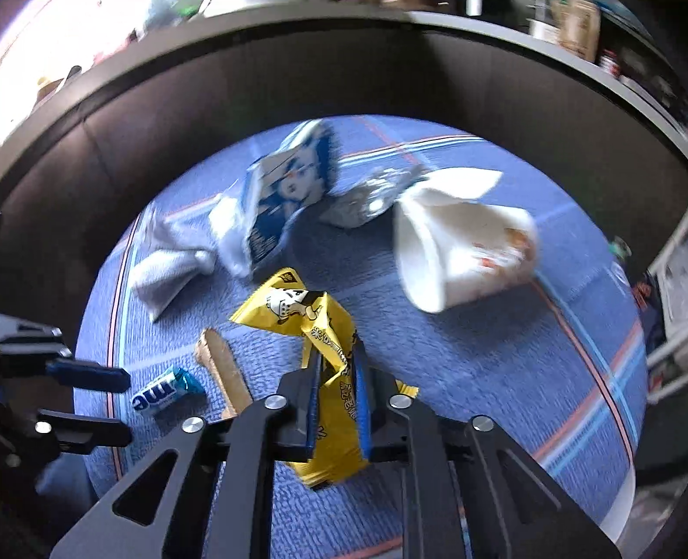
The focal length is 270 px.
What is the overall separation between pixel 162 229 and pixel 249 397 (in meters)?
0.127

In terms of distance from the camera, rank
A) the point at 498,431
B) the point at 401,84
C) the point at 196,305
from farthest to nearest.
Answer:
the point at 401,84
the point at 196,305
the point at 498,431

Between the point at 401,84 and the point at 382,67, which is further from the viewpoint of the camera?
the point at 401,84

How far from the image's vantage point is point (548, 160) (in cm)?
67.2

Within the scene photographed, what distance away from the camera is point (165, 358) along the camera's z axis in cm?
14.9

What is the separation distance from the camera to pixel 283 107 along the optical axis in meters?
0.539

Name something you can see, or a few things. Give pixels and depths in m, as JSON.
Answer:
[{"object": "crumpled yellow snack wrapper", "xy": [318, 331], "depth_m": 0.113}, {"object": "blue plaid cloth", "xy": [497, 366], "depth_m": 0.136}]

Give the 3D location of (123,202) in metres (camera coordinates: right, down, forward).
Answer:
(-0.409, -0.148, 0.357)

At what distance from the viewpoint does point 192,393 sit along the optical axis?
0.135 m

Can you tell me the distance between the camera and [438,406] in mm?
127

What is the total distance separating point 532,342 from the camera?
142 millimetres

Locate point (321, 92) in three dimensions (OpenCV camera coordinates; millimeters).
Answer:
(-56, -505, 592)

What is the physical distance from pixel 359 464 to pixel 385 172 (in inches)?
9.30

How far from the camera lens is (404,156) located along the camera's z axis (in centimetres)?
27.3

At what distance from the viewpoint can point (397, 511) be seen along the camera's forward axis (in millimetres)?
94

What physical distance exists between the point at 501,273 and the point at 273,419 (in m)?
0.126

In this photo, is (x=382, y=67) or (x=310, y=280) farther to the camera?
(x=382, y=67)

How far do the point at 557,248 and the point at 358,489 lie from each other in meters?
0.245
